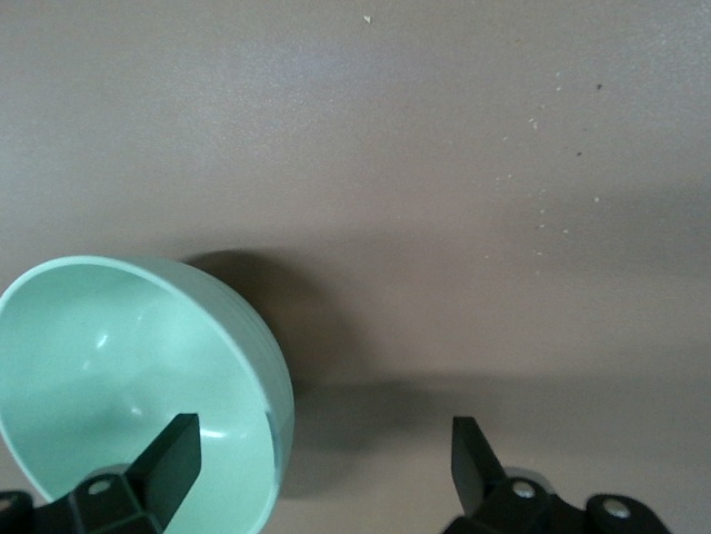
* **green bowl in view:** 1
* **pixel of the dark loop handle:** dark loop handle not found
